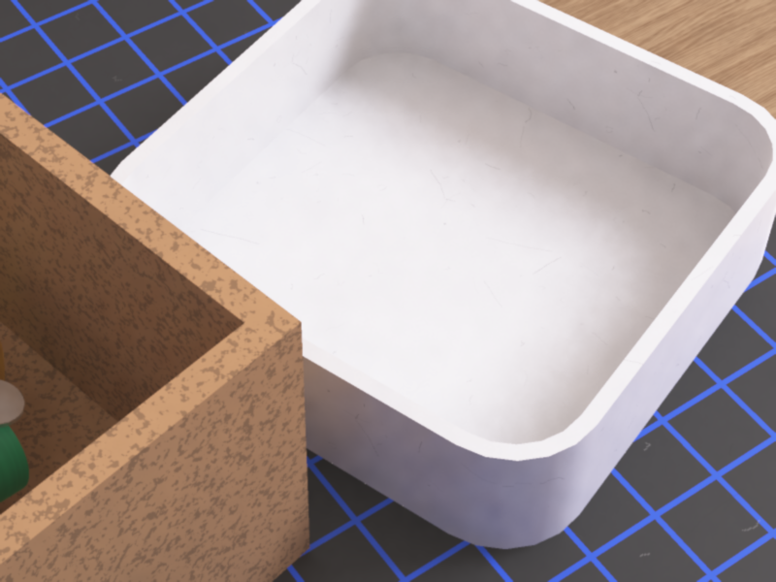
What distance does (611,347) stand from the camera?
2.005 feet

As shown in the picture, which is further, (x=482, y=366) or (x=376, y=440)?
(x=482, y=366)

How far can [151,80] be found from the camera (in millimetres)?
700

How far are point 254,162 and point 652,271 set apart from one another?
161mm

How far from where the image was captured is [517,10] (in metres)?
0.657

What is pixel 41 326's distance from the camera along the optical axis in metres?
0.586

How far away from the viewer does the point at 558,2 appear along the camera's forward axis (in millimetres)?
1735

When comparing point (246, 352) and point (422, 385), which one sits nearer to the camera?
point (246, 352)

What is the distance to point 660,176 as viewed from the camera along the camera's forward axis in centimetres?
66.6

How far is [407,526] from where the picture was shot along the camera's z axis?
56.6 cm

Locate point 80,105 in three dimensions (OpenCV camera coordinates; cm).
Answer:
(-12.5, -7.6, 69.0)

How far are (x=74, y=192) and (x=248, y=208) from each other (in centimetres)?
15.8

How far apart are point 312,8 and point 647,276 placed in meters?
0.164

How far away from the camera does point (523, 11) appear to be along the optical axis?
65.6cm

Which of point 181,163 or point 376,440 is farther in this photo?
point 181,163

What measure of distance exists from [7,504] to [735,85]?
122.2 centimetres

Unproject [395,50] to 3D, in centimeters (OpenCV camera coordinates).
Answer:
(0.3, -10.0, 70.8)
